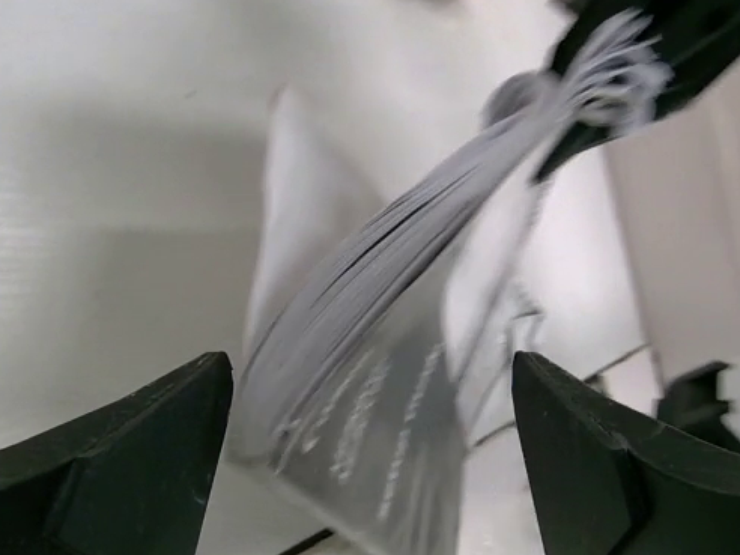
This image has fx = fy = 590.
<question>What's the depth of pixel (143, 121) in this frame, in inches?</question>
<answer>~9.9in.</answer>
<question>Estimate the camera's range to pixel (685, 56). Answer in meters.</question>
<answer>~0.218m.</answer>
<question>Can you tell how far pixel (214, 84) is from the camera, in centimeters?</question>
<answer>~28.9cm.</answer>
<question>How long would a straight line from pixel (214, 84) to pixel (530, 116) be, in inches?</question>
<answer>~6.9in.</answer>
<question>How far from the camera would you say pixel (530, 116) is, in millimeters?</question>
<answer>~171mm.</answer>
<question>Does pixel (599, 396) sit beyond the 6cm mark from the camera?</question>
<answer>Yes.</answer>
